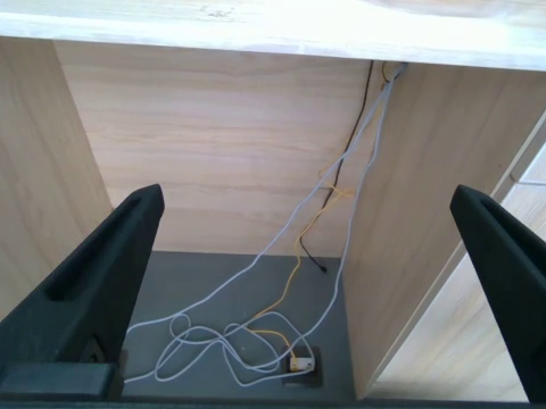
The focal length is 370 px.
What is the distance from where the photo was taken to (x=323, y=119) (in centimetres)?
94.0

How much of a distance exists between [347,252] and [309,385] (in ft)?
1.337

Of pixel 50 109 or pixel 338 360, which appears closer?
pixel 50 109

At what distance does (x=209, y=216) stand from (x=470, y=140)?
83.3cm

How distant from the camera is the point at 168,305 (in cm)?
119.4

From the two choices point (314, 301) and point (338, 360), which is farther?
point (314, 301)

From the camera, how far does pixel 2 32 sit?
1.063ft

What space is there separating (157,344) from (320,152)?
72.1 centimetres

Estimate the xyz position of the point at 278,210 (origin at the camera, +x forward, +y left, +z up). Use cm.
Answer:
(117.0, -2.0, -2.0)

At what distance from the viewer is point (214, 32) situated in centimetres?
31.6

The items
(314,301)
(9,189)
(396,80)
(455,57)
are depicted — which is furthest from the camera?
(314,301)

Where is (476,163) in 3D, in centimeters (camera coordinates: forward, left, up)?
(50.5, -27.3, 5.5)

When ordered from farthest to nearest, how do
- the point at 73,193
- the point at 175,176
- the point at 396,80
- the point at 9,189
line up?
the point at 175,176, the point at 73,193, the point at 396,80, the point at 9,189

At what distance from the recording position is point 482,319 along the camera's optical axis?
639mm

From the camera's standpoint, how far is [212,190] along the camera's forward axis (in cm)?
112.4

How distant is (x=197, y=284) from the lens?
1.241m

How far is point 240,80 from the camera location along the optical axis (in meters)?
0.879

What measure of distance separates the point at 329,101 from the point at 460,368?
0.656 m

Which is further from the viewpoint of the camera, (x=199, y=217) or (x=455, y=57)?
(x=199, y=217)

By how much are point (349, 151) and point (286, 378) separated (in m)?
0.652

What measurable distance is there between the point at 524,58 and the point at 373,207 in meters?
0.643

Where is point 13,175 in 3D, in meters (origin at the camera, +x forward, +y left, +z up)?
(0.741, 0.490, 0.055)

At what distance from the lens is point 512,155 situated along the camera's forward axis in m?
0.429
